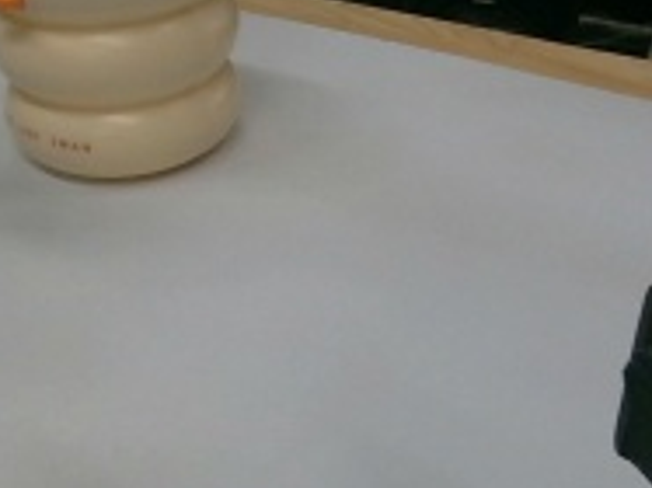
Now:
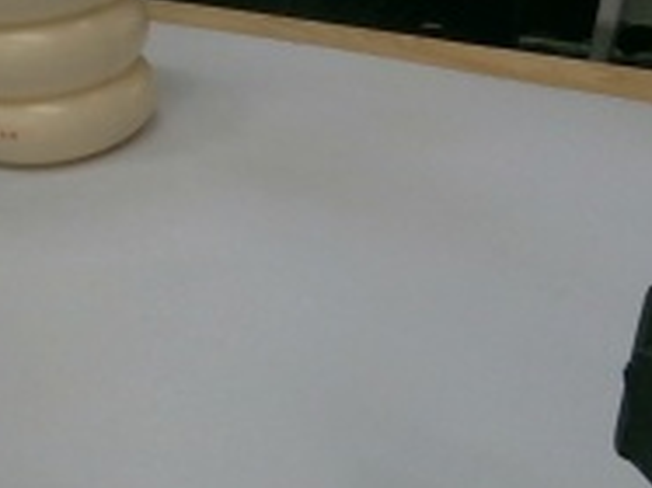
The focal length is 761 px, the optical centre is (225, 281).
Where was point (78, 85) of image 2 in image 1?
[159, 93]
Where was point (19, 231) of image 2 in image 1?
[92, 260]
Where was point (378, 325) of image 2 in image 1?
[513, 404]
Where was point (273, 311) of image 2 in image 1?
[389, 379]
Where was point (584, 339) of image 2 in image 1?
out of view
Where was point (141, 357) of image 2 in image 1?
[241, 430]
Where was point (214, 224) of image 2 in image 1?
[311, 262]
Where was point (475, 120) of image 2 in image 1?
[596, 144]
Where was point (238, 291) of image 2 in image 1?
[347, 349]
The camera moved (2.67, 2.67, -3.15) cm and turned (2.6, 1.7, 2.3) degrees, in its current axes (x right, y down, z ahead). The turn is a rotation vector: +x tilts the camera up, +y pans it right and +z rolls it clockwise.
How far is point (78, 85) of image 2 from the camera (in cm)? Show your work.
Same point in image 1: (159, 93)
Lens distortion: small
Corrected for the turn = (159, 93) rotated by (-2.6, -1.7, -2.3) degrees = (130, 132)
Shift in x = 130 − 78 = 52 px
Pixels from centre = 130 − 225 = -95 px
Depth = (focal length × move right − pixels from centre × move ahead) ÷ shift = (761 × 2.67 − (-95) × (-3.15)) ÷ 52 = (2031.87 − 299.25) ÷ 52 = 1732.62 ÷ 52 = 33.3 cm
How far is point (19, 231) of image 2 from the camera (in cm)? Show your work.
Same point in image 1: (92, 260)
Lens distortion: small
Corrected for the turn = (92, 260) rotated by (-2.6, -1.7, -2.3) degrees = (69, 300)
Shift in y = 300 − 231 = 69 px
Pixels from centre = 300 − 281 = 19 px
Depth = (focal length × move down − pixels from centre × move ahead) ÷ shift = (761 × 2.67 − 19 × (-3.15)) ÷ 69 = (2031.87 − (-59.85)) ÷ 69 = 2091.72 ÷ 69 = 30.3 cm
